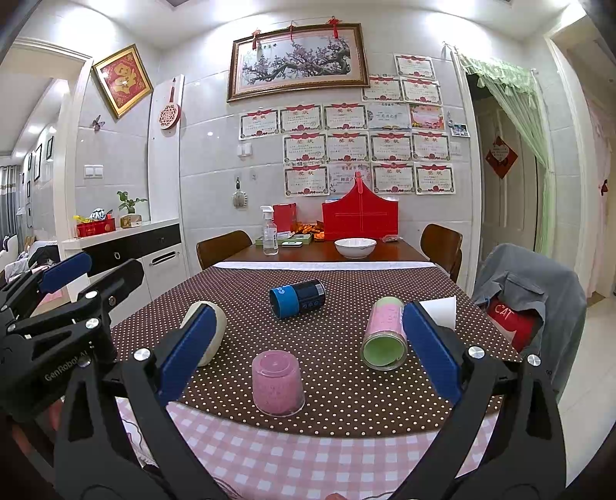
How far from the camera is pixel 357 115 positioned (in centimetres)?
134.3

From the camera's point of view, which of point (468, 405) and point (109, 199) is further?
point (109, 199)

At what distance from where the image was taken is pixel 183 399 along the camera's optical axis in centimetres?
23.5

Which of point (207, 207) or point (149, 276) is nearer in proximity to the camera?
point (149, 276)

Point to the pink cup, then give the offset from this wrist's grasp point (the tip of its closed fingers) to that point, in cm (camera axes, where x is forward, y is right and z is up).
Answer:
(277, 385), offset (9.6, -3.5, -12.6)

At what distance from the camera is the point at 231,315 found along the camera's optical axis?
501 millimetres

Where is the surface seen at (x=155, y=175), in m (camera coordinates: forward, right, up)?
(1.587, -1.243, 0.510)

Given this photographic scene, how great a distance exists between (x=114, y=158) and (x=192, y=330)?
187.6 centimetres

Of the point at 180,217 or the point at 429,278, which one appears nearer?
the point at 429,278

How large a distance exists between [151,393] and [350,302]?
1.730ft

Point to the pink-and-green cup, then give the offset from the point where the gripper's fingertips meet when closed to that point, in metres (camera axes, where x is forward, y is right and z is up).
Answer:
(385,334), offset (0.170, 0.106, -0.097)

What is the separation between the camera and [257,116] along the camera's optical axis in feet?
4.693

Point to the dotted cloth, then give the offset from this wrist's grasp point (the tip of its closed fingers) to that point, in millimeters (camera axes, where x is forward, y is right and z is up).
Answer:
(347,392), offset (138, 50, -171)

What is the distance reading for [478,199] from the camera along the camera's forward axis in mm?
1314

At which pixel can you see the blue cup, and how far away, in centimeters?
(297, 298), 47.9 centimeters

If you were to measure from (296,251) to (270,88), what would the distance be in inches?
44.56

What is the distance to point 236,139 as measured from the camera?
148.0 centimetres

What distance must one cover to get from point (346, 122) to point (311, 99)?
0.930ft

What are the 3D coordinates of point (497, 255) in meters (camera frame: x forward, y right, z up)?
(0.657, 0.678, -0.062)

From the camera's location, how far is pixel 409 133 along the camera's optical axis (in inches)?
51.73

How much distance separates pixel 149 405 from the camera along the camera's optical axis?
44 mm
